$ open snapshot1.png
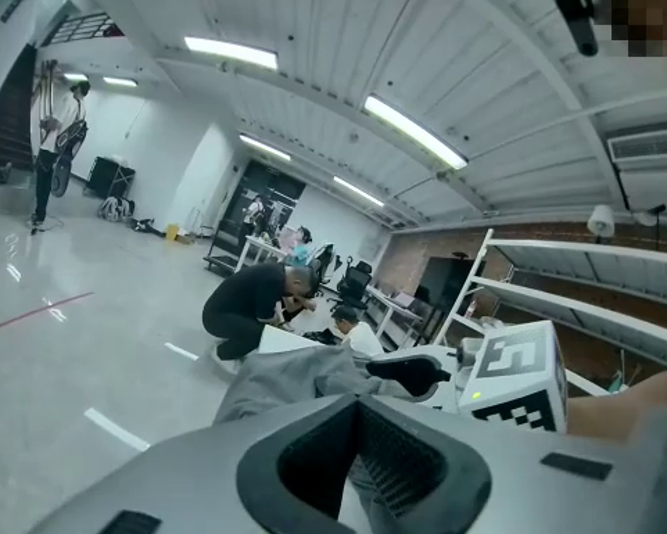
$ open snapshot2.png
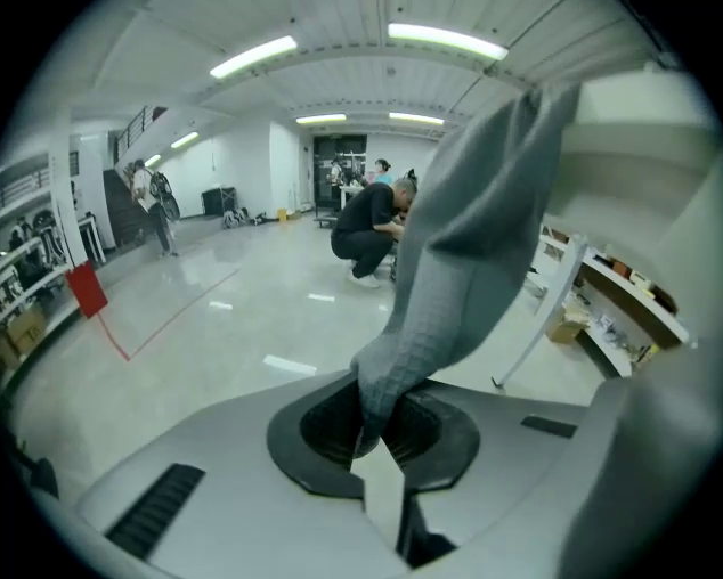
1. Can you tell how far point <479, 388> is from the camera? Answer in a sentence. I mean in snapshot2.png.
Point <479, 388> appears at a camera distance of 64 centimetres.
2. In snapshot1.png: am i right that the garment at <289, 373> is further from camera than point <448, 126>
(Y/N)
N
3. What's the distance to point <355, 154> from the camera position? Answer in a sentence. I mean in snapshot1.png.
As far as I can tell, point <355, 154> is 380 centimetres from the camera.
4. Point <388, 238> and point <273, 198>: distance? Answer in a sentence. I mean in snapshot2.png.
From point <388, 238> to point <273, 198> it is 381 centimetres.
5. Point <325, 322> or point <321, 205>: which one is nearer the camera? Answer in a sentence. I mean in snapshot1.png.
Looking at point <325, 322> and point <321, 205>, what sits nearer the lens is point <325, 322>.
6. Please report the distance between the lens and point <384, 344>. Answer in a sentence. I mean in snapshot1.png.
Point <384, 344> appears at a camera distance of 348 centimetres.
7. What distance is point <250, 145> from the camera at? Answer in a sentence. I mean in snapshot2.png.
From the lens, point <250, 145> is about 286 centimetres away.
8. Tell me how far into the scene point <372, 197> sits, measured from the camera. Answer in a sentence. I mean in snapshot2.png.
Along the camera's viewing axis, point <372, 197> is 109 centimetres out.
